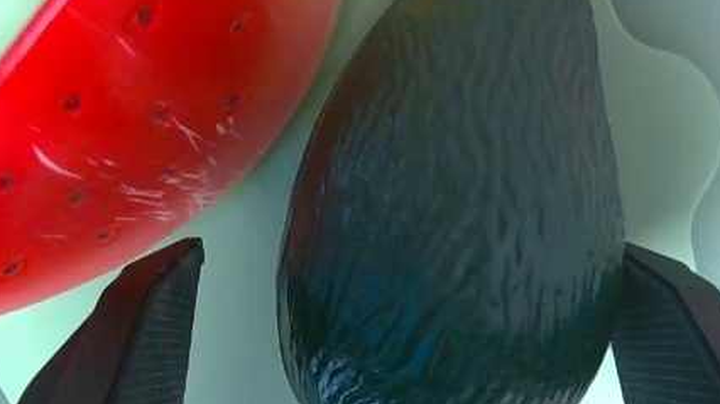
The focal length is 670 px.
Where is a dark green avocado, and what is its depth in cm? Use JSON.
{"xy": [462, 203], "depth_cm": 8.9}
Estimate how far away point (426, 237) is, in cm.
9.0
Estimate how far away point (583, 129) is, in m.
0.10
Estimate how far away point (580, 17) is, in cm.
10.2
